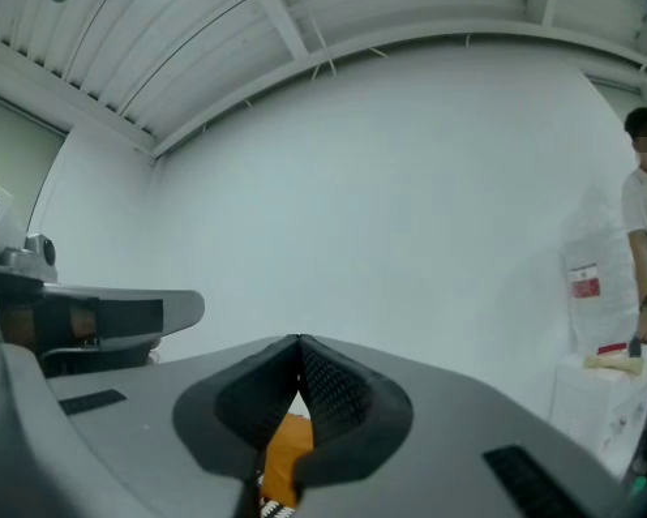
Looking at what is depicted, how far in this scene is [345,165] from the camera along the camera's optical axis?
899 millimetres

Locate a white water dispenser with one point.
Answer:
(594, 411)

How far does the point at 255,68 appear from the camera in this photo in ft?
3.28

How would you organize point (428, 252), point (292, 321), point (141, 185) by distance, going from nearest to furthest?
point (428, 252) < point (292, 321) < point (141, 185)

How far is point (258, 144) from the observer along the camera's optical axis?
1112 millimetres

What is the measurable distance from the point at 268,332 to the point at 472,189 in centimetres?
109.0

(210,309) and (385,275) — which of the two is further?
(210,309)

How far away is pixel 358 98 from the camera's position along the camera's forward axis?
0.94 metres

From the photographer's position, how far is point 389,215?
31.34 inches

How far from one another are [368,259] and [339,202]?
28.8 centimetres

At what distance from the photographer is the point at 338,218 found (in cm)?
86.2

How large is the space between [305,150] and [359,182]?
378mm

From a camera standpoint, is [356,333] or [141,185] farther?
[141,185]

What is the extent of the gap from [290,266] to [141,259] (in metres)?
1.51

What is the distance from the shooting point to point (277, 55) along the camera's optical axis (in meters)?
0.93

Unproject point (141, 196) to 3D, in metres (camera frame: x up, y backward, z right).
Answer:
(0.573, -1.400, -1.768)

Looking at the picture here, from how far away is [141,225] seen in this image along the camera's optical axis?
4.644 feet

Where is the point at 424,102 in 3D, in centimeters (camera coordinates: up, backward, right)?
(82.0, -81.7, 56.8)
